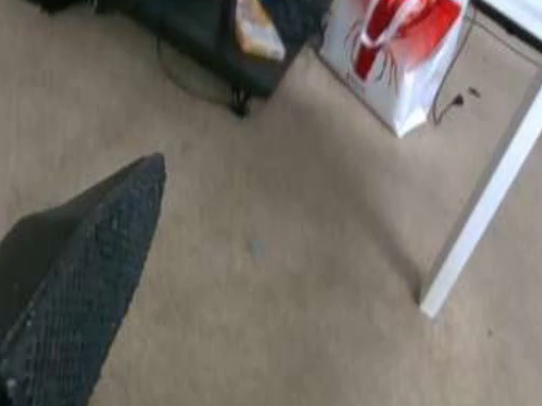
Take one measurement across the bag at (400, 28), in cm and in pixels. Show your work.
Actual size ≈ 31.7 cm
Edges: (337, 0), (454, 52)
Size in the image = sqrt((454 - 337)^2 + (52 - 0)^2) = 128 px
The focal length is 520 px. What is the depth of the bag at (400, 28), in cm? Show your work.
Depth = focal length * actual size / size in the image = 520 * 31.7 / 128 = 128.8 cm
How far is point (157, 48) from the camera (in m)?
1.075
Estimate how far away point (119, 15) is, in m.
1.090
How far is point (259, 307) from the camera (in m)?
0.739
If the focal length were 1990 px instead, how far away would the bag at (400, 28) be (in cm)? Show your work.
Depth = focal length * actual size / size in the image = 1990 * 31.7 / 128 = 492.8 cm
